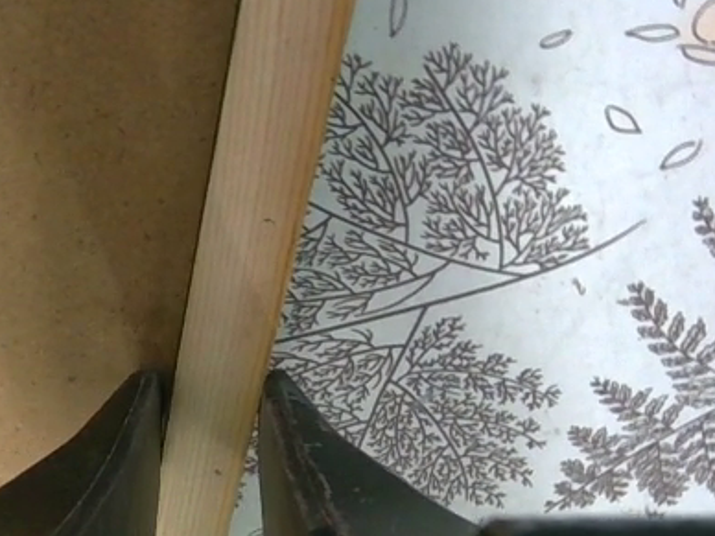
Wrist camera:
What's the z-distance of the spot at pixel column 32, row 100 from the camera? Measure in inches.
5 inches
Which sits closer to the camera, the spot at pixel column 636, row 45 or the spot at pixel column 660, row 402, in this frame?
the spot at pixel column 636, row 45
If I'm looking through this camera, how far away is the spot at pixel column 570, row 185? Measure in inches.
6 inches
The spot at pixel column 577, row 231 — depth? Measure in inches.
6 inches
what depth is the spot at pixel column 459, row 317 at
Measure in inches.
6 inches
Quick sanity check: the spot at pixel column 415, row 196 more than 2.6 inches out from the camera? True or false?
true
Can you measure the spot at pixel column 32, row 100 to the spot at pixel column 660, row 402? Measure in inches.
5 inches
